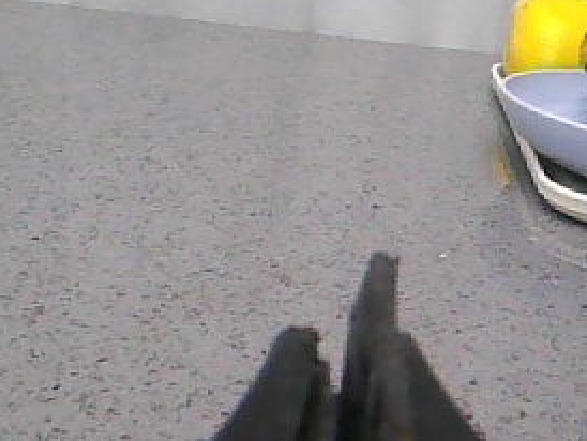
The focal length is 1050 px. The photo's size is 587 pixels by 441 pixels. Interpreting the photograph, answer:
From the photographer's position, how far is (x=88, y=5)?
78.4 centimetres

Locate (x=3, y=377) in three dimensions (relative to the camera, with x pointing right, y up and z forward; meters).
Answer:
(-0.083, -0.045, 0.311)

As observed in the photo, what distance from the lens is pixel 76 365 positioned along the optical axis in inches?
12.61

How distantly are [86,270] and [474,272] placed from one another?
5.70 inches

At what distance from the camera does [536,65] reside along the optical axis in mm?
623

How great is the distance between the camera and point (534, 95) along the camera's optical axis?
561 millimetres

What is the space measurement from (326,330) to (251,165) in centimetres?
16.3

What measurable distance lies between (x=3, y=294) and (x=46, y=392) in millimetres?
64

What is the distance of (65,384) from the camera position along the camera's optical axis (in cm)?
31.0

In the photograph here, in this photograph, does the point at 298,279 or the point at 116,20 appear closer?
the point at 298,279

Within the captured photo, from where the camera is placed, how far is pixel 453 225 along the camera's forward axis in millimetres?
446

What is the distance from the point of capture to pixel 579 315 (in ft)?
1.231

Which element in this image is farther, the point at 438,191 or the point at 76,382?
the point at 438,191

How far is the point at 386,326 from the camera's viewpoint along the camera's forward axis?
119 millimetres

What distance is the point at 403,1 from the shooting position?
76.9cm

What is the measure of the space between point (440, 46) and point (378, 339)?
2.264 ft

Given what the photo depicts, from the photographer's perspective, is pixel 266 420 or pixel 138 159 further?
pixel 138 159

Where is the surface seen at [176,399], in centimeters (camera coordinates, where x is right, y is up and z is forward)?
(-3.3, -5.1, 30.7)

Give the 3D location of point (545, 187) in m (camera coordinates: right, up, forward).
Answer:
(0.113, 0.015, 0.466)

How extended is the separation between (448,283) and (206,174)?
0.140 meters

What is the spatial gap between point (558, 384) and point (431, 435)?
24.8 centimetres

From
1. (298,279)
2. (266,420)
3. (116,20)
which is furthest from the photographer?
(116,20)

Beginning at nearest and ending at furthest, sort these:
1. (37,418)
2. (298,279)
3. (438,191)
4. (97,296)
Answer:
(37,418) → (97,296) → (298,279) → (438,191)
